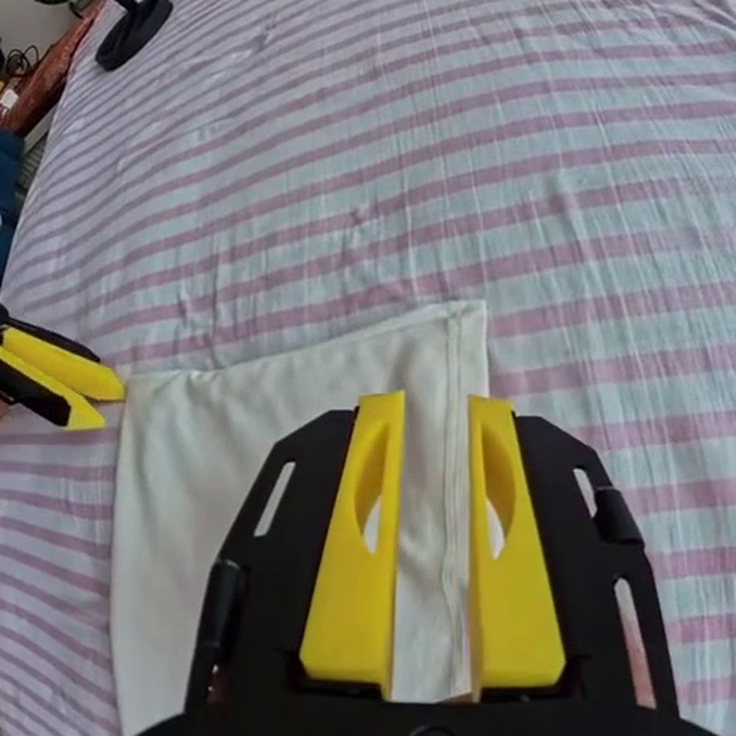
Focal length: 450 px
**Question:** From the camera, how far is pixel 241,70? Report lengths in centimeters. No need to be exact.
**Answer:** 44 centimeters or so.

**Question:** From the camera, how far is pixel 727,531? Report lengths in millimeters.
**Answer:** Roughly 162 millimeters.

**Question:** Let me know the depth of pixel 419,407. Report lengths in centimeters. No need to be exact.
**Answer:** Somewhere near 24 centimeters.

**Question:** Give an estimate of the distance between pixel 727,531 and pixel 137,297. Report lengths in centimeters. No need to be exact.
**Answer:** Approximately 49 centimeters.

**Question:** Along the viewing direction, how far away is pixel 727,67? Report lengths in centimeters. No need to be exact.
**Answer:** Estimated at 21 centimeters.

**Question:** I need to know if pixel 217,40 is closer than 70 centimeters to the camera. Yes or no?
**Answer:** yes

